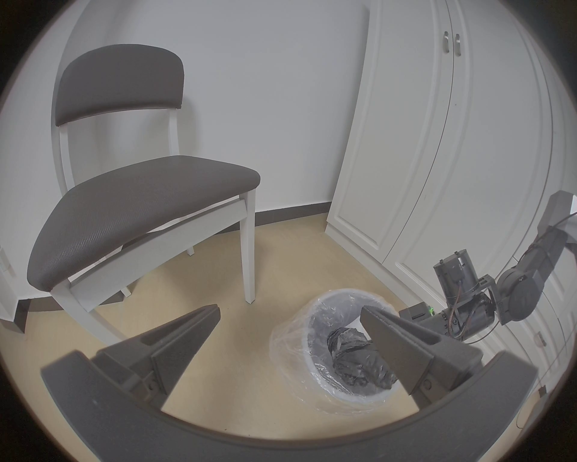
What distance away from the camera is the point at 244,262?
40.5cm

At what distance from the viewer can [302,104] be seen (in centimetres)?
63.8

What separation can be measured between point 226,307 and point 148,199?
0.454 metres

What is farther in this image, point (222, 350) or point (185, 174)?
point (222, 350)

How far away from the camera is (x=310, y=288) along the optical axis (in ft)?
1.998

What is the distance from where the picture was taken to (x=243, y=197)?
29.9 centimetres

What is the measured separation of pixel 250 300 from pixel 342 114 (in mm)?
1082

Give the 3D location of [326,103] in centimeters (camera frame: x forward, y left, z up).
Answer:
(68.8, -20.7, 70.4)

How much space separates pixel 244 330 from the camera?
43.0cm

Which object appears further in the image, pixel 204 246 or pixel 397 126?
pixel 204 246

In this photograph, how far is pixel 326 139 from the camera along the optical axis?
0.824 meters

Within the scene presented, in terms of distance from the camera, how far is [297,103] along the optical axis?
0.621m

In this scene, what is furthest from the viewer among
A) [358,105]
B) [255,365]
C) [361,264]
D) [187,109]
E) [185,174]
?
[361,264]

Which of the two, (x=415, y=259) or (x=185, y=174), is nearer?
(x=185, y=174)

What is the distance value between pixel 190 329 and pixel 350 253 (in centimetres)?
85.5

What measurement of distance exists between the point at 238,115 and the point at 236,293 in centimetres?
71.6

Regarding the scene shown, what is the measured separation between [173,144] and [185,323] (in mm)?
566

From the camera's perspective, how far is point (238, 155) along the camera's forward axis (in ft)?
2.094

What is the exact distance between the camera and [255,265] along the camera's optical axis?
668 millimetres

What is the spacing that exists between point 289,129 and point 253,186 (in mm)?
607

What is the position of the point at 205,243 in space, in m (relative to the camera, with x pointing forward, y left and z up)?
(0.726, 0.420, -0.058)

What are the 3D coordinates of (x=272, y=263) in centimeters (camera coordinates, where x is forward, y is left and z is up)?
(69.2, 7.3, -14.4)

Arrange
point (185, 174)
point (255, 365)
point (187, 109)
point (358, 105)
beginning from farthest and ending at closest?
point (358, 105) > point (187, 109) > point (255, 365) > point (185, 174)
